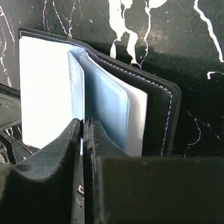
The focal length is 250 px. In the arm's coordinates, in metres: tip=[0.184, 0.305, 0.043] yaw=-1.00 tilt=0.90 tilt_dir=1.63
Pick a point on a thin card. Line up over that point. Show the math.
Thin card: at (76, 86)
Going straight down, the gripper lands at: (83, 122)
Offset right in the picture ≈ -0.027 m
Offset up in the picture ≈ 0.009 m
Picture right, in the arm's axes = (cos(yaw), sin(yaw)) = (cos(-1.00), sin(-1.00)) = (0.540, -0.841)
Picture up, in the arm's axes = (-sin(yaw), cos(yaw)) = (0.841, 0.540)
Move = offset right × picture right + offset up × picture up = -0.027 × (0.540, -0.841) + 0.009 × (0.841, 0.540) = (-0.007, 0.028) m
Goal = tip + move = (0.184, 0.305) + (-0.007, 0.028) = (0.177, 0.333) m
Distance to move = √((-0.007)² + 0.028²) = 0.029 m
Already lined up (within 0.02 m)? 0.029 ≥ 0.02, so no
